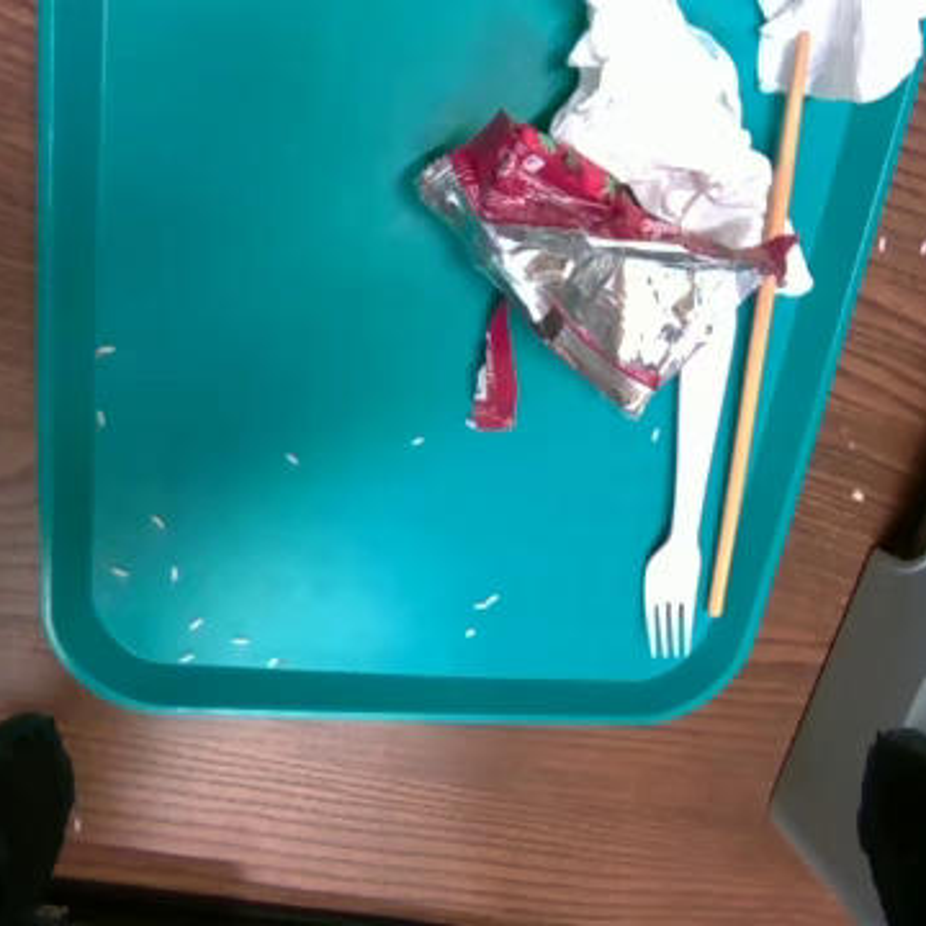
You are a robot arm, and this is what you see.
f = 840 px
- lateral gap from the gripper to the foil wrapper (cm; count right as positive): 5
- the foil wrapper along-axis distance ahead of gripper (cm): 22
